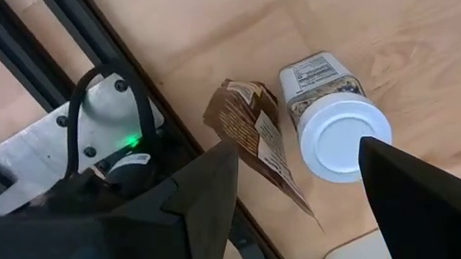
### In the photo, is the sachet located at 251,135 right or left of the white-lidded jar located at 333,116?
a) left b) right
a

### If the camera-carrying gripper advances 0.08 meters, do the fingertips travel past the point even with the sachet located at 251,135?
a) No b) Yes
b

